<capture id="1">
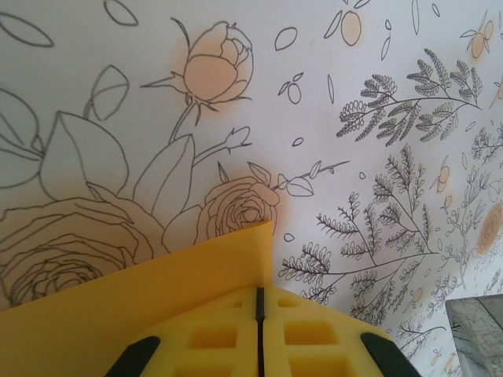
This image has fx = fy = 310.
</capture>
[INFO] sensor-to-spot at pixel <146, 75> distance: 6 centimeters.
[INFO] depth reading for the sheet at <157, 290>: 7 centimeters.
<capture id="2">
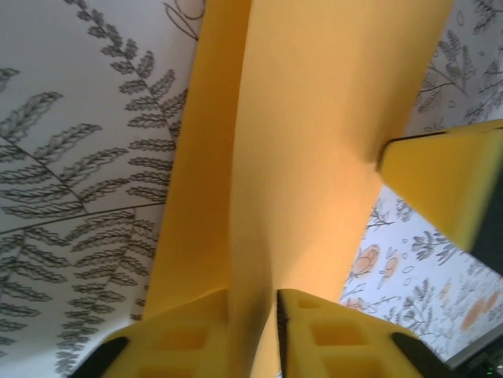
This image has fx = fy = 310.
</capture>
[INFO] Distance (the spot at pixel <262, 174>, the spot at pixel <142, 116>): 4 centimeters.
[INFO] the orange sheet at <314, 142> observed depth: 10 centimeters.
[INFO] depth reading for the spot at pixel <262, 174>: 10 centimeters.
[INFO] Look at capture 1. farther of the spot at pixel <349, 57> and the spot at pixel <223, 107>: The spot at pixel <349, 57>.
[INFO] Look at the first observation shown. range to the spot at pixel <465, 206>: 18 centimeters.
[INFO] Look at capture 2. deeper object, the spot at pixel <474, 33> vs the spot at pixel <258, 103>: The spot at pixel <474, 33>.
